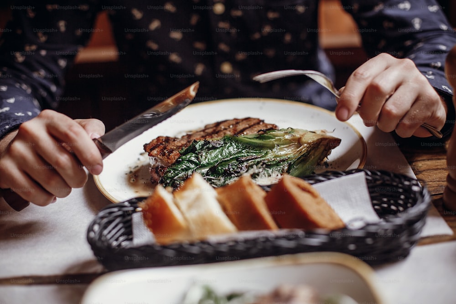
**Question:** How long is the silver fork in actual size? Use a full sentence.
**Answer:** The estimate for the length of the silver fork is 7.5 in.

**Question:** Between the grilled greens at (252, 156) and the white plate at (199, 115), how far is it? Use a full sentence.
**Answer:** The straight-line distance between the white plate at (199, 115) and the grilled greens at (252, 156) is 5.4 in.

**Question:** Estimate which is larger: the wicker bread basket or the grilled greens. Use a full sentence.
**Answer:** In the comparison of the wicker bread basket and the grilled greens, the larger is the wicker bread basket.

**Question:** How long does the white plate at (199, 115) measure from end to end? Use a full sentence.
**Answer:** Along its longest axis, the white plate at (199, 115) measures 10.6 in.

